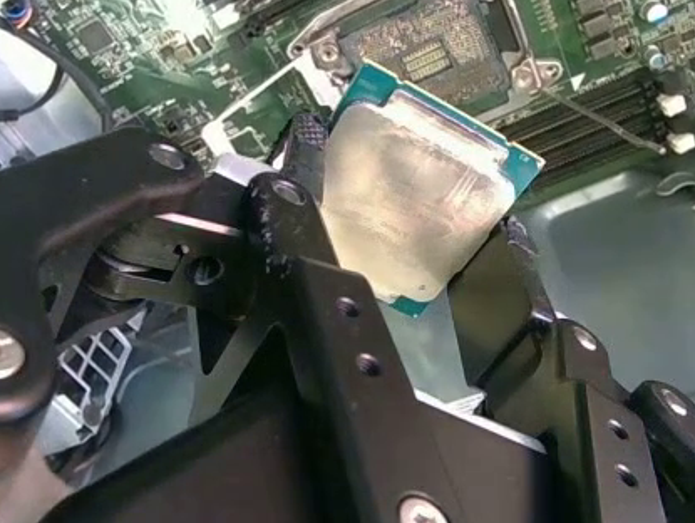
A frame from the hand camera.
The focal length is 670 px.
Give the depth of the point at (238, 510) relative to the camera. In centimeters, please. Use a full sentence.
The point at (238, 510) lies at roughly 6.3 cm from the camera.

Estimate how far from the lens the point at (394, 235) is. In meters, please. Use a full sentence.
The point at (394, 235) appears at a camera distance of 0.149 m.

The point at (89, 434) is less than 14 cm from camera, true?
no

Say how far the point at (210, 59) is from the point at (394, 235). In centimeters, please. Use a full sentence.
In the real scene, the point at (210, 59) and the point at (394, 235) are separated by 17.4 cm, point to point.

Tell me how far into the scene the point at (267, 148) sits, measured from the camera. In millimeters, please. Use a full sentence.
Relative to the camera, the point at (267, 148) sits at a depth of 310 mm.

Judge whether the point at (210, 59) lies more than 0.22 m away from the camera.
yes

